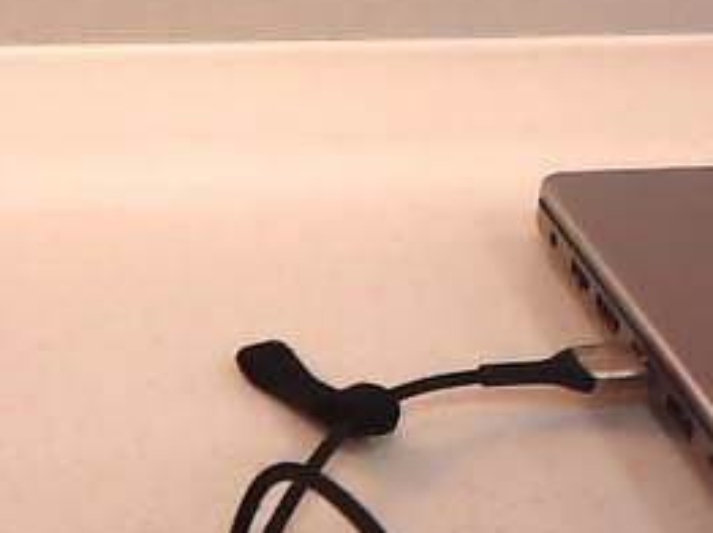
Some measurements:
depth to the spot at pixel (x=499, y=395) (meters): 0.321
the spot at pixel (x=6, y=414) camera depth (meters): 0.300
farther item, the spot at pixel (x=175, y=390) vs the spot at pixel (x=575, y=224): spot at pixel (x=575, y=224)
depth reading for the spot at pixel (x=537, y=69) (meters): 0.515
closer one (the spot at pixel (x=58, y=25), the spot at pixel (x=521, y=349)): spot at pixel (x=521, y=349)
